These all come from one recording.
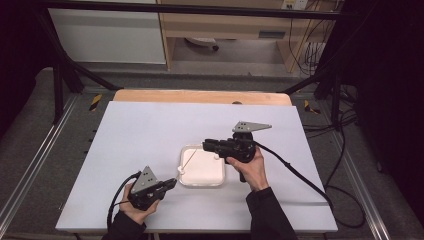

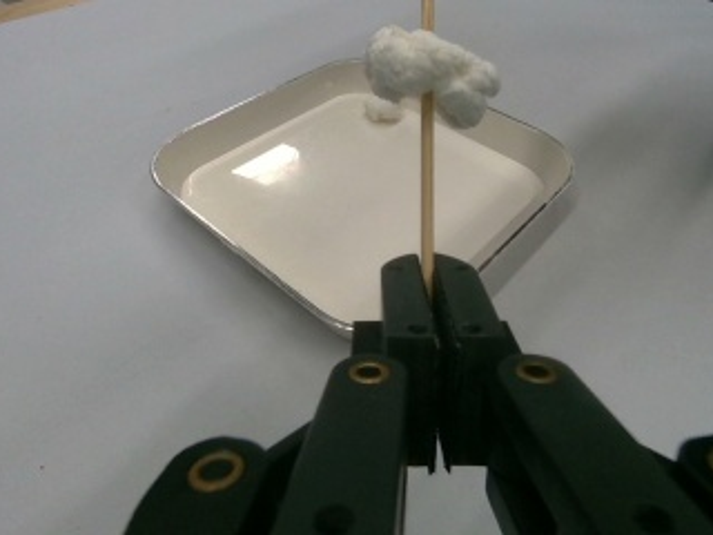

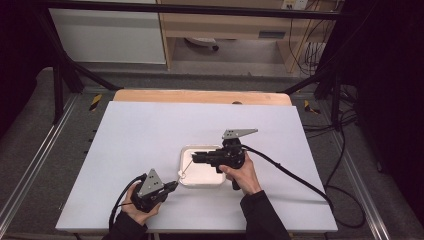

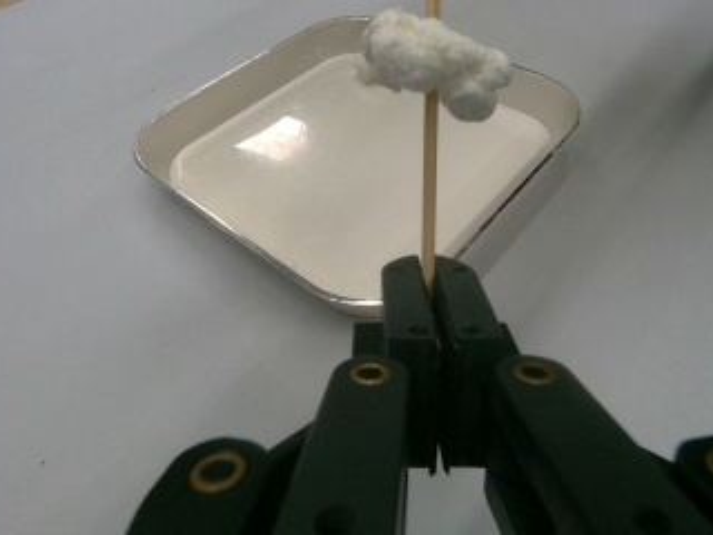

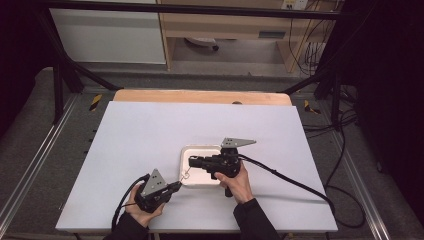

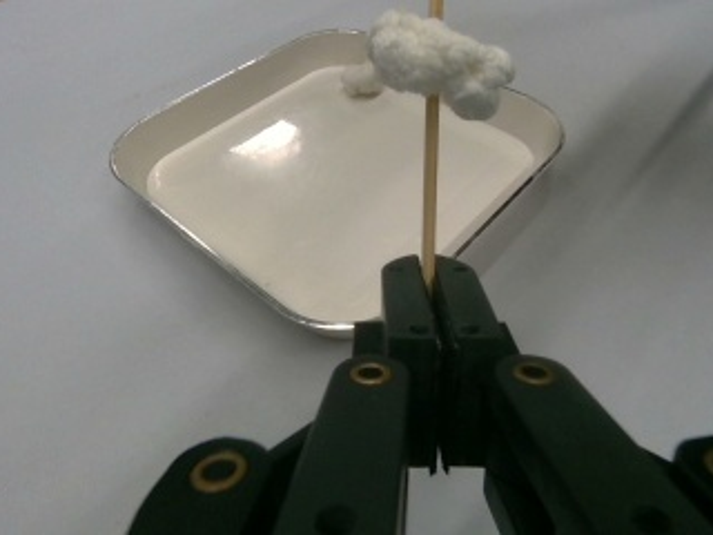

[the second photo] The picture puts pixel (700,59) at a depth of 13.0 in.
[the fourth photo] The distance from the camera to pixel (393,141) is 8.7 in.
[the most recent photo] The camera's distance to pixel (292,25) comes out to 12.1 in.
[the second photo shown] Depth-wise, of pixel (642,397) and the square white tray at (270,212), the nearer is pixel (642,397).
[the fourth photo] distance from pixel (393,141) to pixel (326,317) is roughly 3.8 in
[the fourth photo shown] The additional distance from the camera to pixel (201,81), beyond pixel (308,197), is 2.6 in.
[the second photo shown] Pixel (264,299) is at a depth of 7.3 in.
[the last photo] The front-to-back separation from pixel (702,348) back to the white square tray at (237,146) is 2.9 in.
